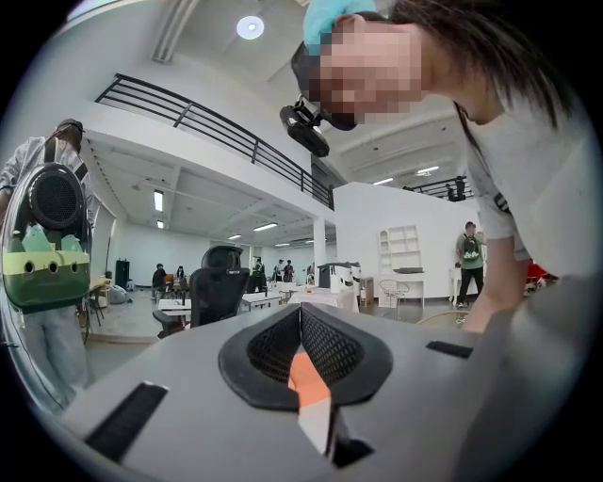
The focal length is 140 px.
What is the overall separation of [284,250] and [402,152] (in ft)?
20.787

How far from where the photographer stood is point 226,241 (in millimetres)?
5311

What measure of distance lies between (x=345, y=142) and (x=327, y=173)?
4.593ft

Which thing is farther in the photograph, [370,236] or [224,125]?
[370,236]

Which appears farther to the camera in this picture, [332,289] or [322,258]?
[322,258]

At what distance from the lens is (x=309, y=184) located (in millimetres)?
3863

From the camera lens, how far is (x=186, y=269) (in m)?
4.088

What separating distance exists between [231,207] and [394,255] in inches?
162.21

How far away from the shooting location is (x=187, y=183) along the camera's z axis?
2.201 meters

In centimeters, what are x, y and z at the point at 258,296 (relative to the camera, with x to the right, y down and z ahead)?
(-73.3, 105.1, 235.6)

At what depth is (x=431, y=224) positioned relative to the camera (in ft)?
8.340

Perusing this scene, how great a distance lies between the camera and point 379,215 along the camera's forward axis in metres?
3.387

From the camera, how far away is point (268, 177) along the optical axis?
2.487 metres

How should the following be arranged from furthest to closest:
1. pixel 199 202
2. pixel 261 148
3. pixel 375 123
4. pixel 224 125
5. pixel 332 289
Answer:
1. pixel 375 123
2. pixel 199 202
3. pixel 261 148
4. pixel 224 125
5. pixel 332 289

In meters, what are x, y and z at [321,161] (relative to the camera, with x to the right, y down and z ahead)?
(0.769, -2.685, 4.655)

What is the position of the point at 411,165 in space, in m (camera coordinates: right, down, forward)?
(4.587, -2.971, 4.604)

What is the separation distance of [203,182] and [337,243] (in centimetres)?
357.0

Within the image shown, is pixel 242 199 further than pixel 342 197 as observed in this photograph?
No

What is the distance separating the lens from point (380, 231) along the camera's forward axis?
10.836 feet

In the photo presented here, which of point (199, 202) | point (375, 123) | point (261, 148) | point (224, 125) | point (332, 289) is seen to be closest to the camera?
point (332, 289)

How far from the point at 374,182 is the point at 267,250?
18.395 ft

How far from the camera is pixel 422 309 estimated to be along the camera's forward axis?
2.078 m

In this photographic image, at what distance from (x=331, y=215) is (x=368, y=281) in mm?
2103
